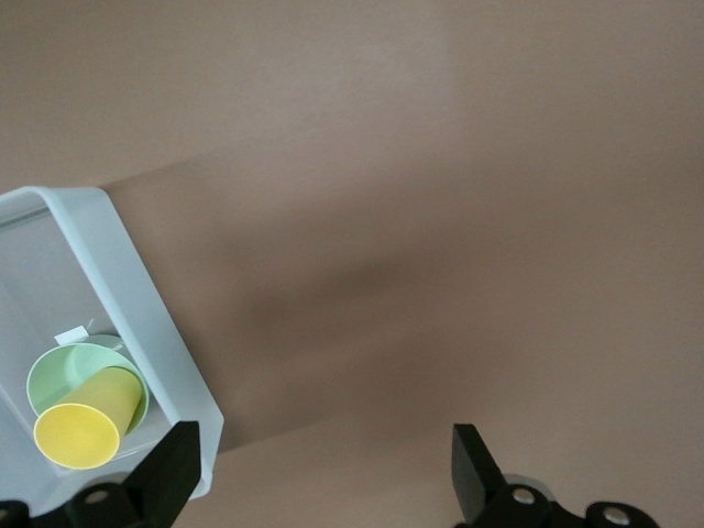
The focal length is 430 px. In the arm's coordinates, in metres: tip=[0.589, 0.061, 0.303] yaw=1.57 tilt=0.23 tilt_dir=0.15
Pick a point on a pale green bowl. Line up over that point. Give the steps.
Pale green bowl: pixel (44, 380)
Going straight down, the gripper lands at: (334, 237)
Error right in the picture ≈ -0.310 m
Error up in the picture ≈ -0.131 m
Picture right, in the arm's axes = (cos(yaw), sin(yaw)) = (cos(1.57), sin(1.57)) = (0.001, 1.000)
Picture up, in the arm's axes = (-sin(yaw), cos(yaw)) = (-1.000, 0.001)
Move = error right · picture right + error up · picture up = -0.310 · (0.001, 1.000) + (-0.131) · (-1.000, 0.001) = (0.131, -0.310) m
Target = tip + move = (0.589, 0.061) + (0.131, -0.310) = (0.720, -0.249) m
Length of the move = √(0.131² + (-0.310)²) = 0.337 m
Lined up before the move (within 0.02 m)? 0.337 ≥ 0.02, so no
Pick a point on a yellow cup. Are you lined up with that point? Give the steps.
Yellow cup: pixel (83, 424)
Going straight down, the gripper lands at: (334, 237)
Error right in the picture ≈ -0.227 m
Error up in the picture ≈ -0.131 m
Picture right, in the arm's axes = (cos(yaw), sin(yaw)) = (cos(1.57), sin(1.57)) = (0.001, 1.000)
Picture up, in the arm's axes = (-sin(yaw), cos(yaw)) = (-1.000, 0.001)
Move = error right · picture right + error up · picture up = -0.227 · (0.001, 1.000) + (-0.131) · (-1.000, 0.001) = (0.131, -0.227) m
Target = tip + move = (0.589, 0.061) + (0.131, -0.227) = (0.720, -0.166) m
Length of the move = √(0.131² + (-0.227)²) = 0.262 m
Lined up (within 0.02 m)? 0.262 ≥ 0.02, so no
